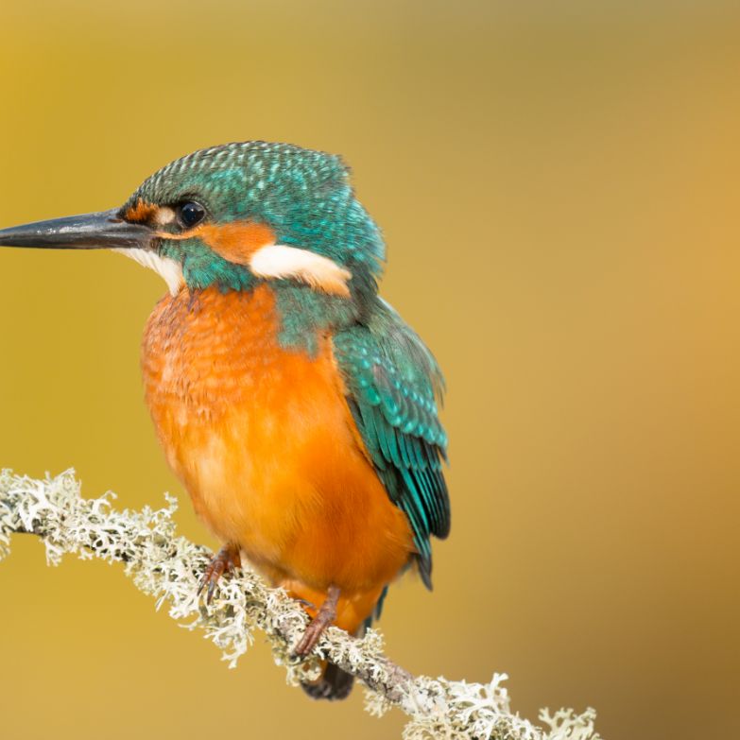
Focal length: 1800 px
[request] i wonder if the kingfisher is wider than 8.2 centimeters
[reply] no
